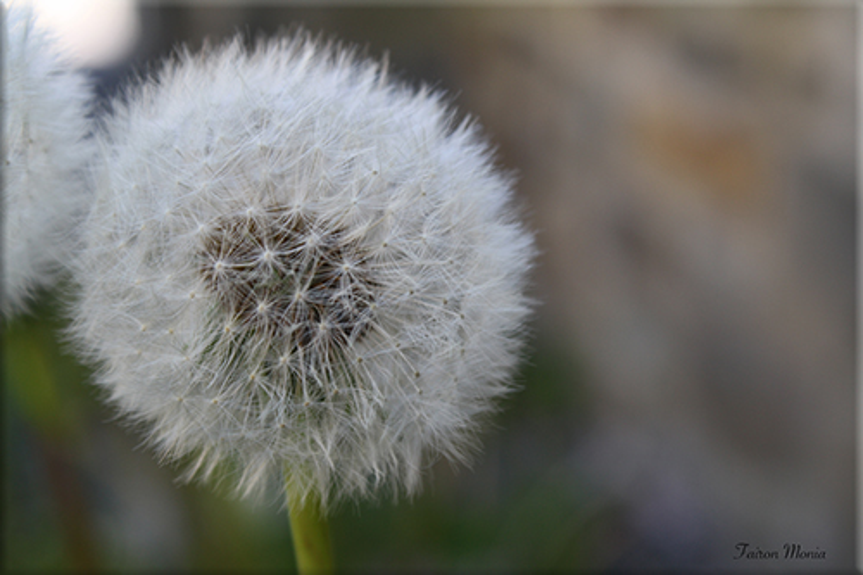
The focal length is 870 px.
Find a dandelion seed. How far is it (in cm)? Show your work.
Location: (302, 270)
Edge pixels: (147, 83), (461, 460)
Apparent span = sqrt((461 - 147)^2 + (460 - 83)^2) = 491 px
Real span ≈ 4.9 cm
Distance = focal length * real span / apparent span = 870 * 4.9 / 491 = 8.7 cm
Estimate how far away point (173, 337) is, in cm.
8.6
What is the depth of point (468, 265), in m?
0.090
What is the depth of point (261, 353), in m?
0.083
